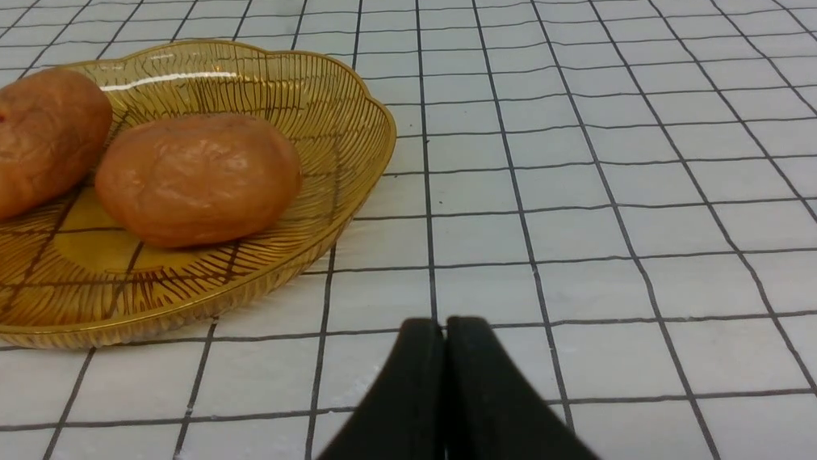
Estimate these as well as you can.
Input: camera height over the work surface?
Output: 9.3 inches
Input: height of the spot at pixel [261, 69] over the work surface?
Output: 1.2 inches
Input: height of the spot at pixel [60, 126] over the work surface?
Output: 2.0 inches
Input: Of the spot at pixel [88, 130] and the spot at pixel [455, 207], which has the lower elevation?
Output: The spot at pixel [455, 207]
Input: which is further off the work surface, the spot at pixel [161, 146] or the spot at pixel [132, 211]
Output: The spot at pixel [161, 146]
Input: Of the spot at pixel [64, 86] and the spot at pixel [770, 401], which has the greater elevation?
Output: The spot at pixel [64, 86]
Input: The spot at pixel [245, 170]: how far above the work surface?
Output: 2.0 inches
